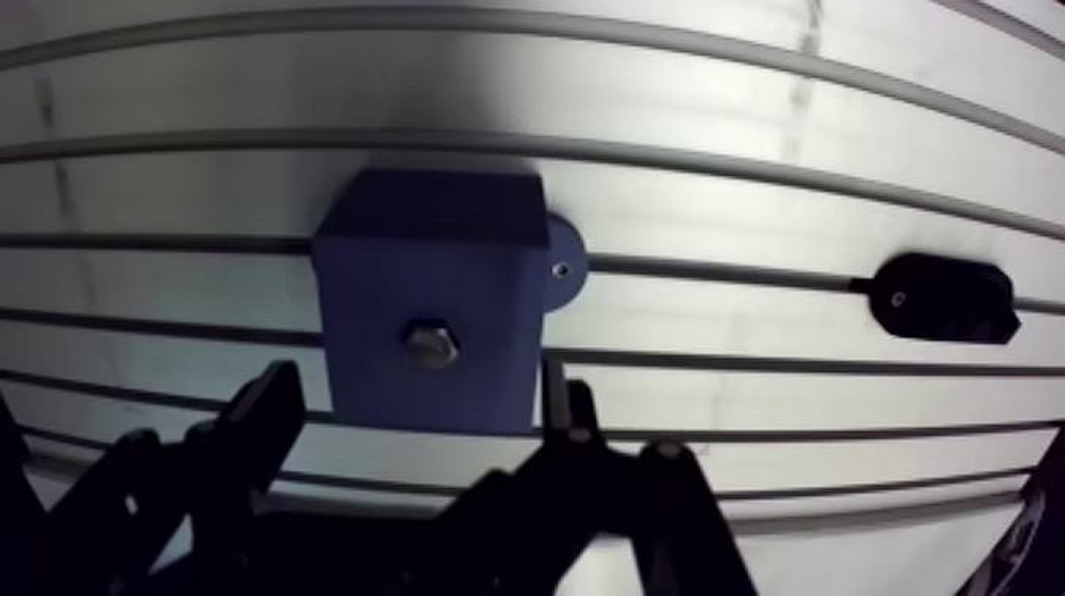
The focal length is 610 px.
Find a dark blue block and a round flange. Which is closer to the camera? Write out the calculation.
Dark blue block: pixel (430, 241), depth ~ 18.4 cm
Round flange: pixel (568, 257), depth ~ 25.2 cm
Comparison: 18.4 < 25.2
Closer: dark blue block
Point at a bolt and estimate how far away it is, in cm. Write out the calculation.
Location: (430, 343)
Endpoints: (404, 344), (457, 344)
Size in the image = 457 - 404 = 53 px
Physical size ~ 1.7 cm
Distance = focal length * physical size / size in the image = 610 * 1.7 / 53 = 19.6 cm
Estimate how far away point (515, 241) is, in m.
0.188
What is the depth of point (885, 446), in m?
0.333
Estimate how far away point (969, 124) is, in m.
0.226
